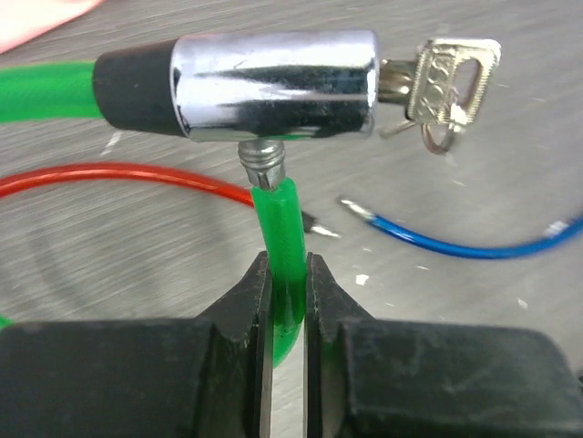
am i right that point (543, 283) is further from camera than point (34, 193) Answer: yes
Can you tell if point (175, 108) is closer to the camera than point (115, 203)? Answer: yes
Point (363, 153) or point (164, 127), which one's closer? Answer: point (164, 127)
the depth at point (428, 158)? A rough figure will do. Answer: about 35cm
